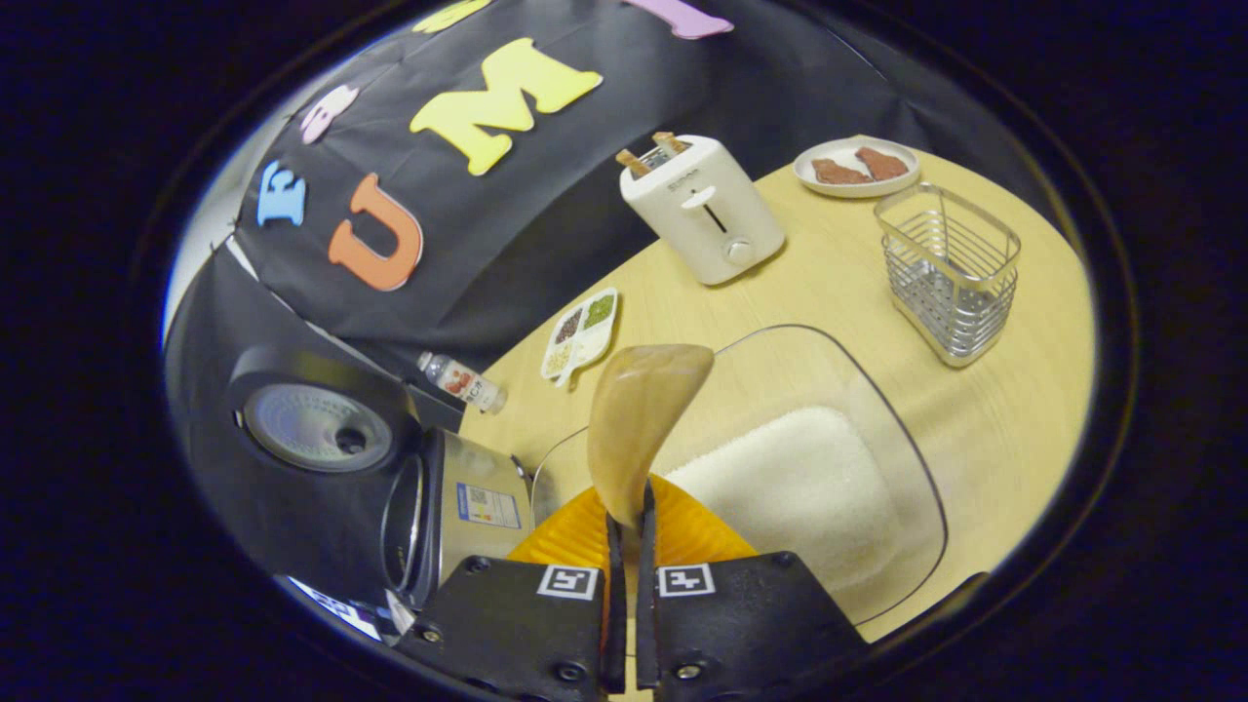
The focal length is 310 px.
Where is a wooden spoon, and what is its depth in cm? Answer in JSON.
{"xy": [651, 378], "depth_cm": 8.4}
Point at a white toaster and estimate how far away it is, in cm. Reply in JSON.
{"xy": [686, 188], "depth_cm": 25.0}
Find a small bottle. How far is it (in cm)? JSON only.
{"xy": [448, 373], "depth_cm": 49.7}
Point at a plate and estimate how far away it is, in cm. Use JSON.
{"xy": [851, 191], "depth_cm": 25.6}
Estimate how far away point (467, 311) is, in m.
0.720
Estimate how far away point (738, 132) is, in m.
0.447
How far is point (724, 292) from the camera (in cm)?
35.6
